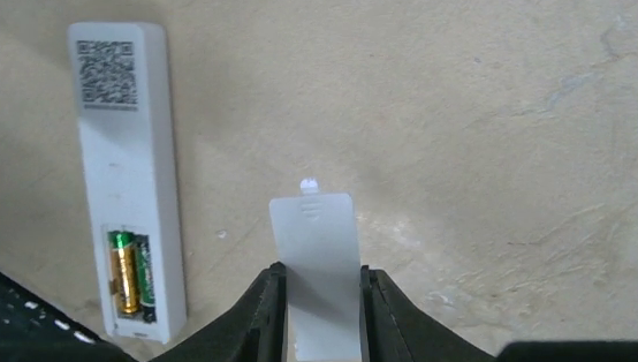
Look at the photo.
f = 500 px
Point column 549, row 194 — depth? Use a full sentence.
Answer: From the lens, point column 549, row 194 is about 205 mm away.
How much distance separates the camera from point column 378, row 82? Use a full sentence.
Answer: Seen from the camera, point column 378, row 82 lies at a depth of 207 mm.
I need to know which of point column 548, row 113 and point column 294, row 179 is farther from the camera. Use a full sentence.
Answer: Between point column 548, row 113 and point column 294, row 179, the object deeper in the scene is point column 294, row 179.
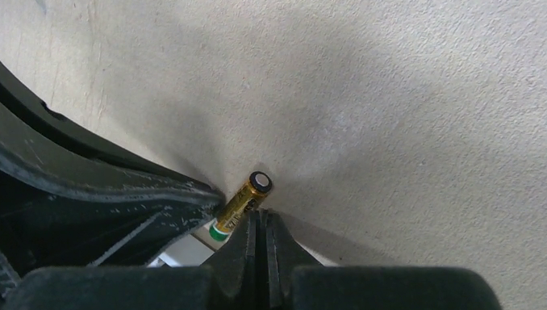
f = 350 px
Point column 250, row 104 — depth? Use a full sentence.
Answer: From the lens, point column 250, row 104 is about 141 mm away.
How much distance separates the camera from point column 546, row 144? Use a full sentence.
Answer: Seen from the camera, point column 546, row 144 lies at a depth of 94 mm.
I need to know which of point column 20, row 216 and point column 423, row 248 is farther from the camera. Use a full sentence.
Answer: Between point column 20, row 216 and point column 423, row 248, the object deeper in the scene is point column 423, row 248.
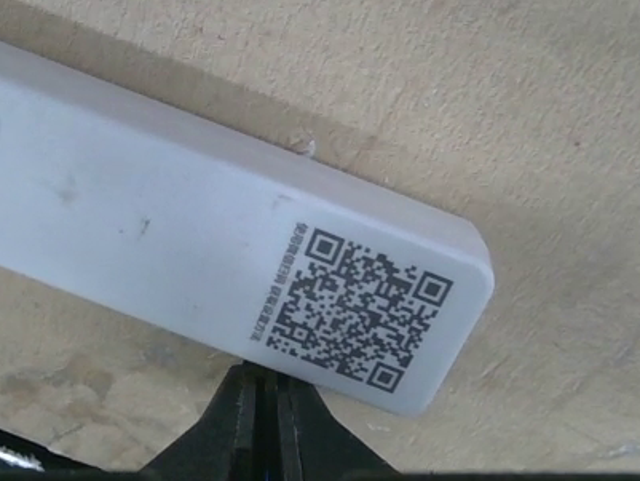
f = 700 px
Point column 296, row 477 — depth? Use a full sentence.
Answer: From the lens, point column 296, row 477 is about 82 mm away.
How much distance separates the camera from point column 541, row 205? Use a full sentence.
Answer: Seen from the camera, point column 541, row 205 lies at a depth of 133 mm.
